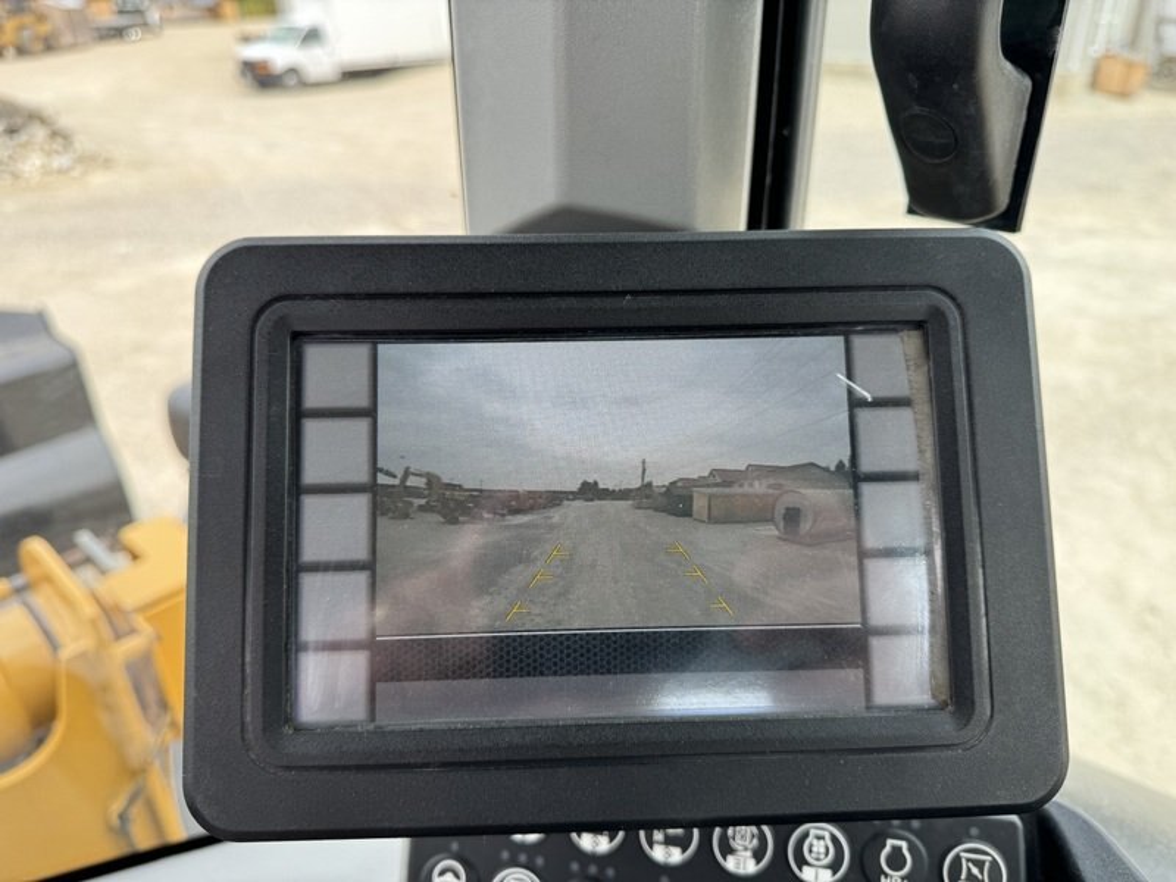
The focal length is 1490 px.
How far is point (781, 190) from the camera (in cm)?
45.4
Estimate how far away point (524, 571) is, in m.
0.360
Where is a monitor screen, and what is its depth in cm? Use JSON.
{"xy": [618, 526], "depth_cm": 36.1}
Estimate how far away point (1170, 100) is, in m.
0.464
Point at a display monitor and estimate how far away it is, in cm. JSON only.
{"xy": [618, 532], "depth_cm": 36.1}
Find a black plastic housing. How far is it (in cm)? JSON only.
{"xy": [618, 754], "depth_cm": 35.6}
